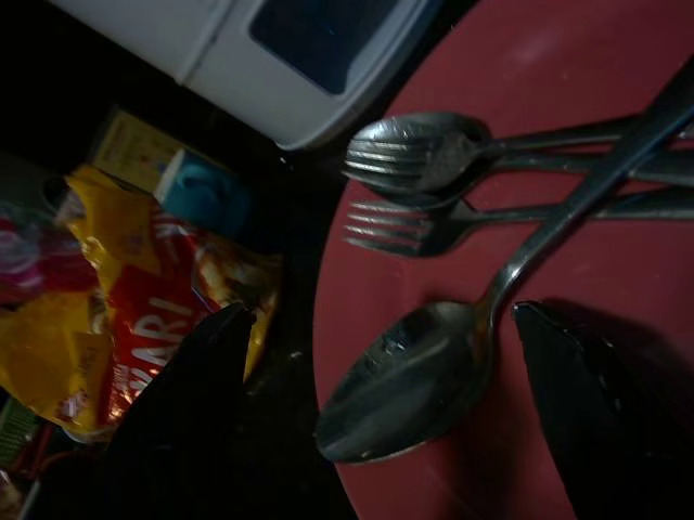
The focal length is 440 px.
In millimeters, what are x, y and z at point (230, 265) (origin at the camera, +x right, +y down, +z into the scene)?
(-79, 9, 288)

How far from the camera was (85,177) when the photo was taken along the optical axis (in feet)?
0.908

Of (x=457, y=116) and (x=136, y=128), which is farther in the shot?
(x=136, y=128)

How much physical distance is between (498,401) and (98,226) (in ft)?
0.778

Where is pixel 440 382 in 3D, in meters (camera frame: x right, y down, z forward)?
(0.025, 0.036, 0.121)

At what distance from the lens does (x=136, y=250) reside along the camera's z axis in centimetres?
26.2

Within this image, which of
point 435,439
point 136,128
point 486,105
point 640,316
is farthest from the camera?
point 136,128

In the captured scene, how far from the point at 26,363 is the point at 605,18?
0.336 metres

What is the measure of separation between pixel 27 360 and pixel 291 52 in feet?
0.850

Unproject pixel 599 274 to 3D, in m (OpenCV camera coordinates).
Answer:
(0.058, 0.005, 0.100)

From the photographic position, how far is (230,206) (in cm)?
42.5

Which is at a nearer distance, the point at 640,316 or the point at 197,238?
the point at 640,316

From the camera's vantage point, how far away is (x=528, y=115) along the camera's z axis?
0.146 m

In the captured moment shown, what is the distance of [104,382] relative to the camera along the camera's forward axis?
0.266 m

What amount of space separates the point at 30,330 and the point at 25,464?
0.093 meters

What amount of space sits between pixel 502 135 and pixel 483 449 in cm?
10.1

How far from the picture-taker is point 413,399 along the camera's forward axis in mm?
123

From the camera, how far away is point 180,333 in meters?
0.274

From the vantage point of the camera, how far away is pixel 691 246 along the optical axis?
0.091m

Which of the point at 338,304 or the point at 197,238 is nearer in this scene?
the point at 338,304

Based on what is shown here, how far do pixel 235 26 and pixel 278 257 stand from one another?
15.2 centimetres

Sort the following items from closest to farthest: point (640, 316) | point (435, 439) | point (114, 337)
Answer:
point (640, 316), point (435, 439), point (114, 337)

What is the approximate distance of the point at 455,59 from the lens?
177 mm
